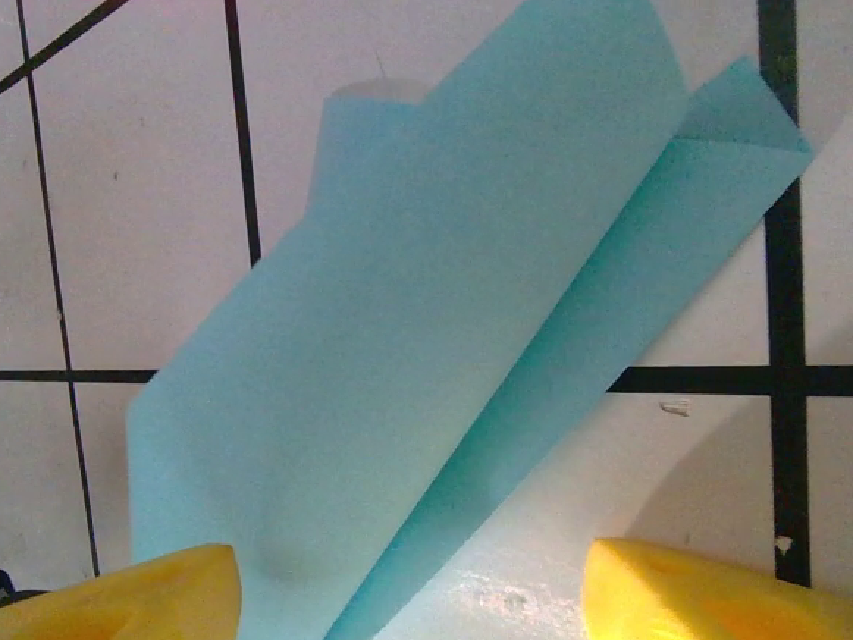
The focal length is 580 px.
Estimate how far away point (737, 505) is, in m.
0.079
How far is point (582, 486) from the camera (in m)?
0.092
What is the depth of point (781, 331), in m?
0.074
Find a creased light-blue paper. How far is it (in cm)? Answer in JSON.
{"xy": [739, 151], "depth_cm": 7.4}
